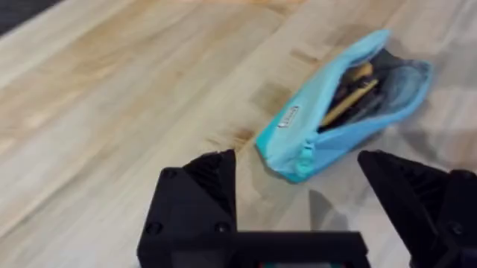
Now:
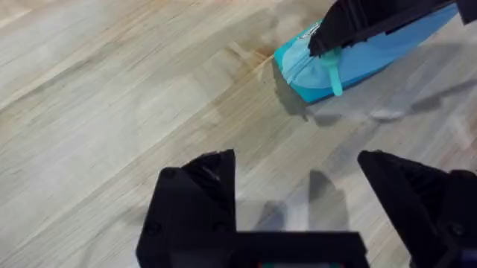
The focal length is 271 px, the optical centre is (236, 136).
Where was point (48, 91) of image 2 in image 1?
[37, 218]
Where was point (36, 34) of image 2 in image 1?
[22, 162]
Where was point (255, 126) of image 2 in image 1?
[247, 214]
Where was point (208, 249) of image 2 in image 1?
on the gripper
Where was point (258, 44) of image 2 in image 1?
[235, 129]
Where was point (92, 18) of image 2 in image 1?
[75, 135]
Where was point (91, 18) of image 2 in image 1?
[74, 135]
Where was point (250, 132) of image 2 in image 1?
[243, 221]
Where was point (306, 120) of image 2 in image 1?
[296, 197]
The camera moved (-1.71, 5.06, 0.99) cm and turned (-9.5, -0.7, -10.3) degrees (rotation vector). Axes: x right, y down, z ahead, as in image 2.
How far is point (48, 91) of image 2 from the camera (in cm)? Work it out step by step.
Same point in image 1: (37, 218)
Lens distortion: small
Corrected for the turn = (37, 218) rotated by (9.5, 0.7, 10.3) degrees = (40, 136)
Parallax in y = 136 - 91 = 45 px
Pixels from centre = 136 - 136 = 0 px
Depth = (focal length * move down - pixels from centre * move ahead) / parallax = (271 * 5.06 - 0 * 0.99) / 45 = (1371.26 - 0) / 45 = 1371.26 / 45 = 30.5 cm
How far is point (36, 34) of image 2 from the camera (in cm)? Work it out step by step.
Same point in image 1: (22, 162)
Lens distortion: small
Corrected for the turn = (22, 162) rotated by (9.5, 0.7, 10.3) degrees = (28, 79)
Parallax in y = 79 - 34 = 45 px
Pixels from centre = 79 - 136 = -57 px
Depth = (focal length * move down - pixels from centre * move ahead) / parallax = (271 * 5.06 - (-57) * 0.99) / 45 = (1371.26 - (-56.43)) / 45 = 1427.69 / 45 = 31.7 cm
